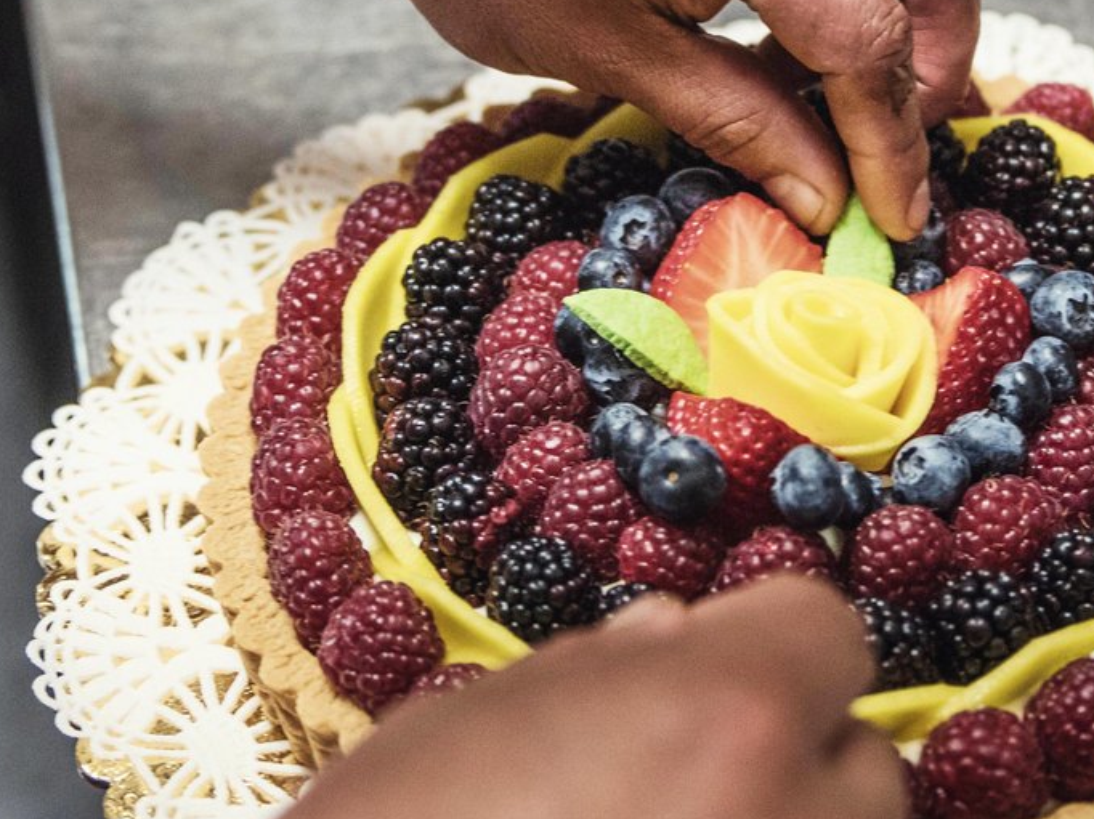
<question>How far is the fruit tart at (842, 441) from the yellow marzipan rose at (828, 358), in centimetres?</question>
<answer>1.7 cm</answer>
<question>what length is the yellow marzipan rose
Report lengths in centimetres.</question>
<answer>4.8 cm</answer>
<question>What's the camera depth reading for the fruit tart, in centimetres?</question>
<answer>66.1 cm</answer>
